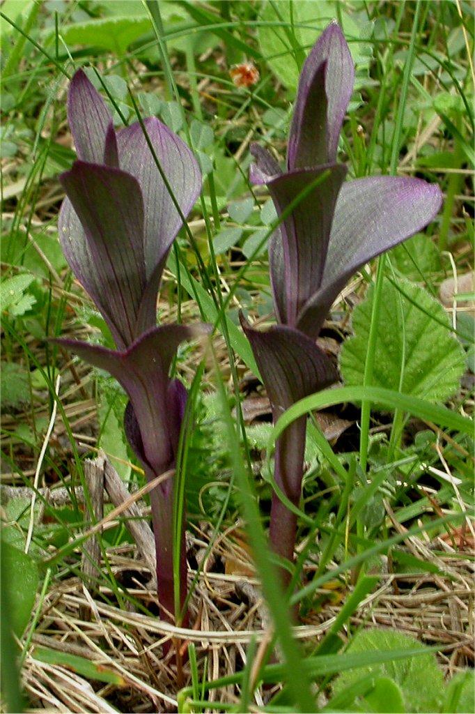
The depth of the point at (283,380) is 36 cm.
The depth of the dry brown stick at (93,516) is 42 cm.
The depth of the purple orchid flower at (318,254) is 35 cm.
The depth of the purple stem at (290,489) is 38 cm.
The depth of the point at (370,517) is 42 cm.
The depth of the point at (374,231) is 35 cm.
